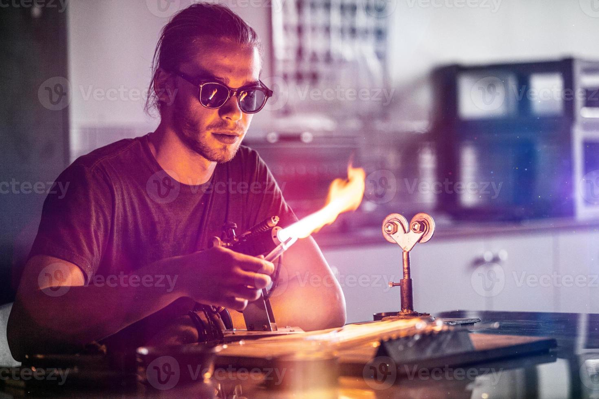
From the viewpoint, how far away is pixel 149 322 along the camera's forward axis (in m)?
1.46

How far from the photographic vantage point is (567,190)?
3.53 m

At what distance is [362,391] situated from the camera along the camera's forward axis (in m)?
0.88

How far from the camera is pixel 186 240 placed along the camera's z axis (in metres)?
1.62

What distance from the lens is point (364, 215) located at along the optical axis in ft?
10.8

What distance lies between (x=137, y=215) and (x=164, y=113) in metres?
0.30

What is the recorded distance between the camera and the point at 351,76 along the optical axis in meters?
3.47

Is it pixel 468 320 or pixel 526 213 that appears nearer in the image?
pixel 468 320

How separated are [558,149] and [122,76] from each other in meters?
2.17

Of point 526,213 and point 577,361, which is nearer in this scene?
point 577,361

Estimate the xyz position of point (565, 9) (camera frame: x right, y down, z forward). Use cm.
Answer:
(155, -110, 400)

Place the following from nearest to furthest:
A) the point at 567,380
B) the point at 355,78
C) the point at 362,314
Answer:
the point at 567,380
the point at 362,314
the point at 355,78

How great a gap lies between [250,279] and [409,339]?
0.31m

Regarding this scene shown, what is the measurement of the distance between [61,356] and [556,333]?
0.91 m

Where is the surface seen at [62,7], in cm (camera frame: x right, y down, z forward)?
(-70, -56, 203)

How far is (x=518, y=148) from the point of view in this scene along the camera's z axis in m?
3.51

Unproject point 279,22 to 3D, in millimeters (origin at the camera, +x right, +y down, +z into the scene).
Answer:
(-96, -849, 3293)

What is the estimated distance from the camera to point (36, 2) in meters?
1.97

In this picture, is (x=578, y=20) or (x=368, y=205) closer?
(x=368, y=205)

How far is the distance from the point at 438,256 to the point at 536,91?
3.71 feet

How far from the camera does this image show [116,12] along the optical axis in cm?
262

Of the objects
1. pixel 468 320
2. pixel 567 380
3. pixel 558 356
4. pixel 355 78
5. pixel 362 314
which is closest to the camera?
pixel 567 380

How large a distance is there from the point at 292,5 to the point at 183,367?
2.62m
